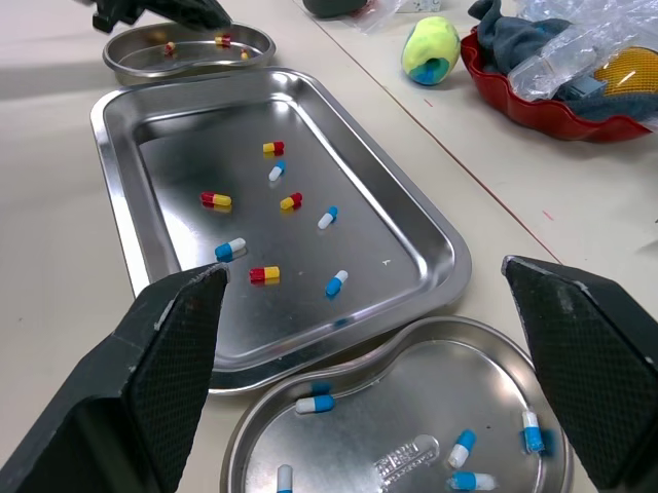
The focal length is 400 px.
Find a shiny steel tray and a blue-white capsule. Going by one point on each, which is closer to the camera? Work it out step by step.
Shiny steel tray: at (177, 141), depth ≈ 35.1 cm
Blue-white capsule: at (321, 403), depth ≈ 20.8 cm
Comparison: 20.8 < 35.1
Answer: blue-white capsule
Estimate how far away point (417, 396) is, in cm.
22.2
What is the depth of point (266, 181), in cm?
32.9
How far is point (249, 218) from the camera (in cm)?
30.0
